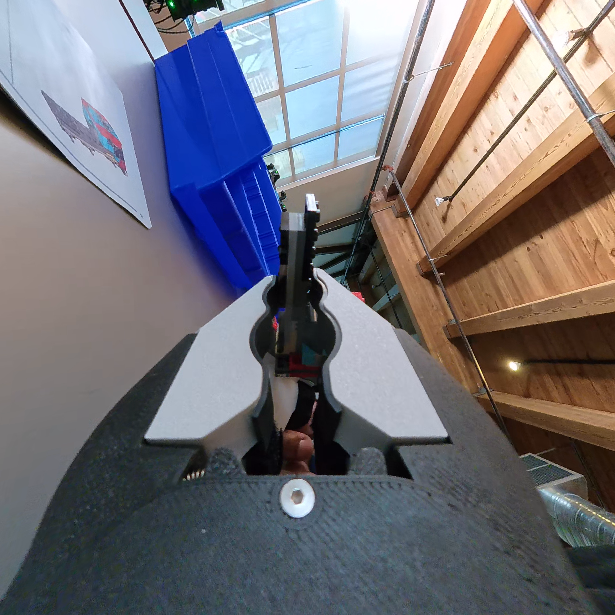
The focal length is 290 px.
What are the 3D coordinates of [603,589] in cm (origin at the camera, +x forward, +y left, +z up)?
(20.3, -19.7, -19.0)

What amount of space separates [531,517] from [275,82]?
12.336 ft

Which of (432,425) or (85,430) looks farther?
(85,430)

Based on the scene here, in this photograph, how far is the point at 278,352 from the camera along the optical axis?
0.138 metres

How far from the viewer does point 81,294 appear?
113mm

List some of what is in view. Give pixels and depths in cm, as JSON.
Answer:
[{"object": "blue bin", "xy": [213, 140], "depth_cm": 27.3}]

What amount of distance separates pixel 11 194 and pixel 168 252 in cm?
12.1

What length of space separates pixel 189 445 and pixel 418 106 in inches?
182.82

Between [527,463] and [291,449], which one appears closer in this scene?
[291,449]

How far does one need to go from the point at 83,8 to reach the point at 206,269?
0.710ft

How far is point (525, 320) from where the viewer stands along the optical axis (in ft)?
10.564

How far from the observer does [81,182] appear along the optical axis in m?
0.137

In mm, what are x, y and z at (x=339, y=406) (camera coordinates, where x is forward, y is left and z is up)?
(71, -7, -24)

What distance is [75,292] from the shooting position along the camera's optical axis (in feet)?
0.364

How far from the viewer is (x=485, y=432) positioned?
67 millimetres

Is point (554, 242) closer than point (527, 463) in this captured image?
Yes

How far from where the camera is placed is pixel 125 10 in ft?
1.070

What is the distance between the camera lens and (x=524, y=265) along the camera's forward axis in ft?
10.995
